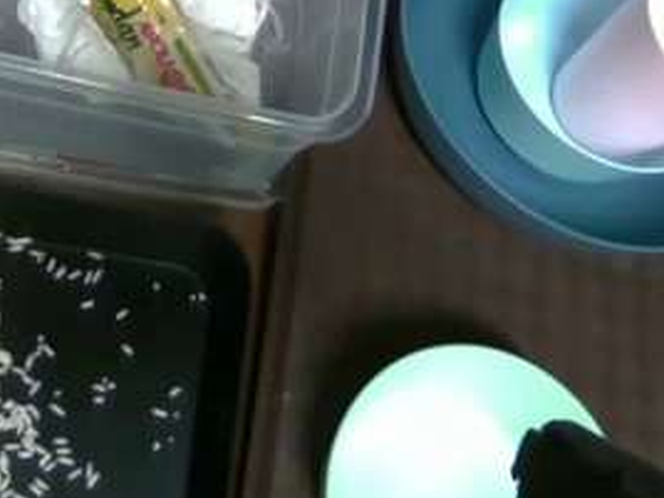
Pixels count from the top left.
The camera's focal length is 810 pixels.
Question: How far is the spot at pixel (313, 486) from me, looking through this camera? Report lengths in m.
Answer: About 0.351 meters.

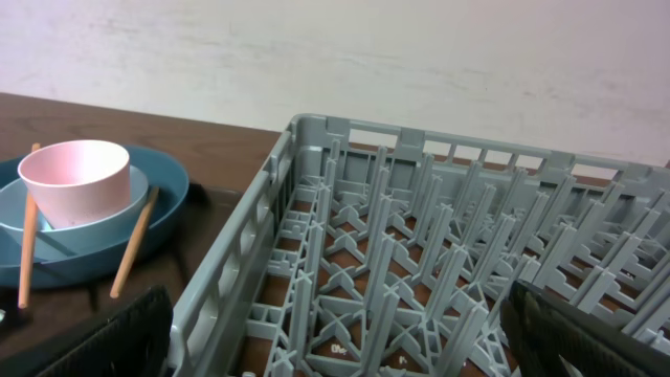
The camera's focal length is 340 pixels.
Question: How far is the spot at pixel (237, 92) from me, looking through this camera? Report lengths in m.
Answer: About 0.592 meters.

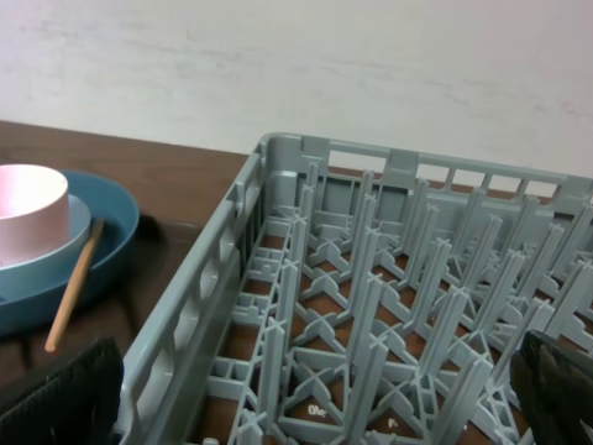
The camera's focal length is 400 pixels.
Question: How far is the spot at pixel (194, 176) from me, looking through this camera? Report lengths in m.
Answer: About 0.543 meters.

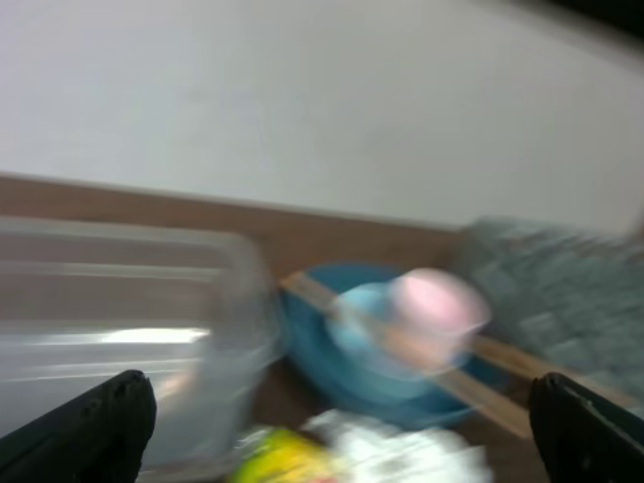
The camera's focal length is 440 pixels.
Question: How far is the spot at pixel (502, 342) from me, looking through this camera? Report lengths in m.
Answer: About 0.486 meters.

